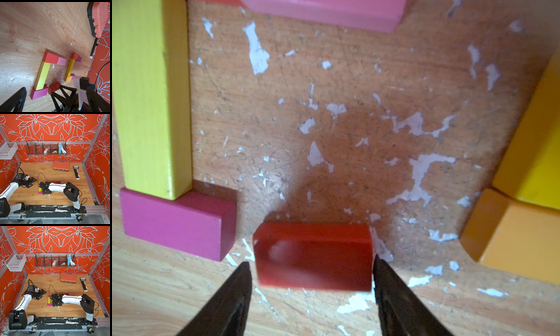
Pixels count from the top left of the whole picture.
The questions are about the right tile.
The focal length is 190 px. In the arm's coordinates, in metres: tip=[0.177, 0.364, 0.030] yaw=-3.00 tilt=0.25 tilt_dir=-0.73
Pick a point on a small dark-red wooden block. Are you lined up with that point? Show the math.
Small dark-red wooden block: pixel (313, 255)
Spot straight below the gripper: (314, 271)
Offset right in the picture ≈ -0.001 m
Offset up in the picture ≈ 0.009 m
Picture right, in the arm's axes = (cos(yaw), sin(yaw)) = (cos(-3.00), sin(-3.00)) = (-0.990, -0.141)
Picture up, in the arm's axes = (-sin(yaw), cos(yaw)) = (0.141, -0.990)
Move = offset right × picture right + offset up × picture up = -0.001 × (-0.990, -0.141) + 0.009 × (0.141, -0.990) = (0.002, -0.009) m
New position = tip + move = (0.177, 0.364) + (0.002, -0.009) = (0.179, 0.355) m
Length of the move = √(0.002² + (-0.009)²) = 0.009 m
Lined up (within 0.02 m)? 0.009 < 0.02, so yes
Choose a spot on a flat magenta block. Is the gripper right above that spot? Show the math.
Flat magenta block: pixel (174, 224)
Spot straight below the gripper: (314, 271)
Offset right in the picture ≈ -0.077 m
Offset up in the picture ≈ 0.018 m
Picture right, in the arm's axes = (cos(yaw), sin(yaw)) = (cos(-3.00), sin(-3.00)) = (-0.990, -0.141)
Picture up, in the arm's axes = (-sin(yaw), cos(yaw)) = (0.141, -0.990)
Move = offset right × picture right + offset up × picture up = -0.077 × (-0.990, -0.141) + 0.018 × (0.141, -0.990) = (0.079, -0.007) m
New position = tip + move = (0.177, 0.364) + (0.079, -0.007) = (0.256, 0.357) m
Length of the move = √(0.079² + (-0.007)²) = 0.079 m
Lined up (within 0.02 m)? 0.079 ≥ 0.02, so no
